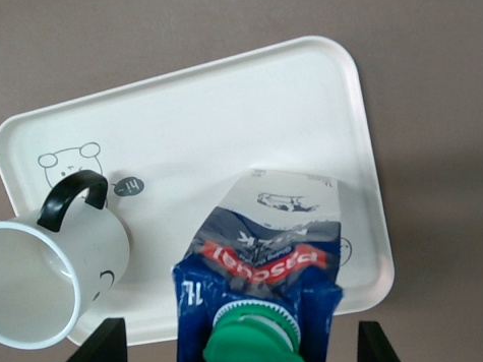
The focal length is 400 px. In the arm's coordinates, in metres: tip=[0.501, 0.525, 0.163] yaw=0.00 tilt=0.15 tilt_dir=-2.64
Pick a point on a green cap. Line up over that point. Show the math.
Green cap: at (254, 354)
Spot straight below the gripper: (246, 330)
Offset right in the picture ≈ 0.010 m
Offset up in the picture ≈ 0.013 m (measured parallel to the ground, though from here the point appears below the landing spot)
Picture right, in the arm's axes = (cos(yaw), sin(yaw)) = (cos(0.00), sin(0.00)) = (1.000, 0.000)
Picture up, in the arm's axes = (-sin(yaw), cos(yaw)) = (0.000, 1.000)
Move = offset right * picture right + offset up * picture up = 0.010 * (1.000, 0.000) + 0.013 * (0.000, 1.000) = (0.010, 0.013) m
New position = tip + move = (0.501, 0.525) + (0.010, 0.013) = (0.511, 0.538) m
Length of the move = sqrt(0.010^2 + 0.013^2) = 0.016 m
Already lined up (within 0.02 m)? 0.016 < 0.02, so yes
